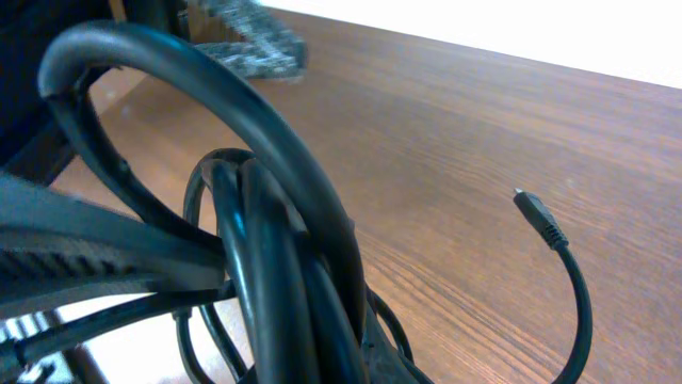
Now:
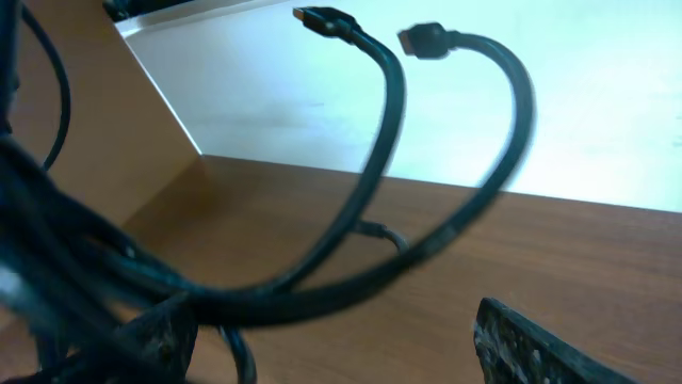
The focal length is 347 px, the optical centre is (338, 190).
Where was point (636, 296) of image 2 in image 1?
out of view
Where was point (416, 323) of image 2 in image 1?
[455, 197]
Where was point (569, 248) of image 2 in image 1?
[655, 141]
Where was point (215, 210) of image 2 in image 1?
hidden
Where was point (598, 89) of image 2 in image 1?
out of view
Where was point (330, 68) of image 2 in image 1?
out of view
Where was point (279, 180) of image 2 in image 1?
[322, 36]
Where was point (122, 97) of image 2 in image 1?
out of view
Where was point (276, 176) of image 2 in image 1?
[319, 31]
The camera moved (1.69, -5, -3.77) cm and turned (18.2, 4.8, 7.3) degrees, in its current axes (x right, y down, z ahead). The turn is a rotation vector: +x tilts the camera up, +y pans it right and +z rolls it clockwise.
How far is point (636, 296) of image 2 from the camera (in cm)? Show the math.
Match in image 1: out of view, so can't triangulate
Depth ≈ 41.8 cm
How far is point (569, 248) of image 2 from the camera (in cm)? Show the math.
Match in image 1: (655, 141)
Lens distortion: small
Corrected for the turn = (655, 141) rotated by (-18.2, -4.8, -7.3) degrees = (601, 216)
Shift in x = 601 − 569 = 32 px
Pixels from centre = 601 − 338 = 263 px
Depth = (focal length × move right − pixels from centre × move ahead) ÷ shift = (347 × 1.69 − 263 × (-3.77)) ÷ 32 = (586.43 − (-991.51)) ÷ 32 = 1577.94 ÷ 32 = 49.3 cm
